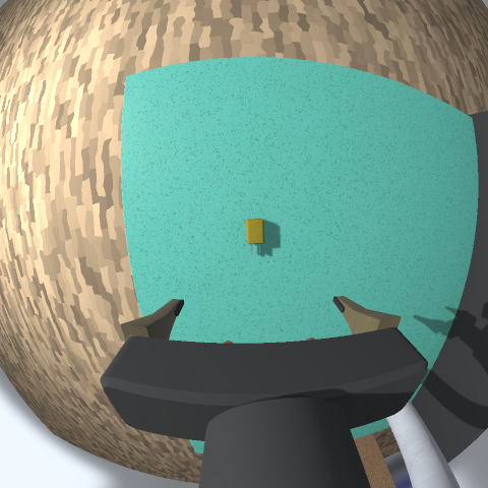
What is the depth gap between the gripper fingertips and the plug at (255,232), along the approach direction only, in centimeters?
Roughly 20.0 cm.
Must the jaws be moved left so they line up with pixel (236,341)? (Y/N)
Y.
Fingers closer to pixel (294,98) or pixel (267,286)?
It's pixel (267,286) that's closer.
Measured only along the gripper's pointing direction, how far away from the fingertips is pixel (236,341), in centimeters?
21.3 cm from the fingertips.
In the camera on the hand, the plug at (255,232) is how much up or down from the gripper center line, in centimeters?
Move 0.8 cm up.
